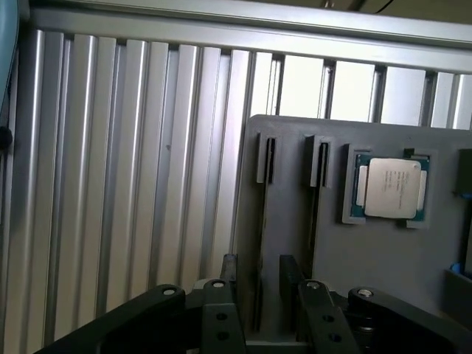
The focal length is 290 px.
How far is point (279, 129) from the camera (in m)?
0.216
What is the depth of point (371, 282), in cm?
22.1
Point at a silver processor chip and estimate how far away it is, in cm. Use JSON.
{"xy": [394, 178], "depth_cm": 20.4}
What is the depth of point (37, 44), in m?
0.219
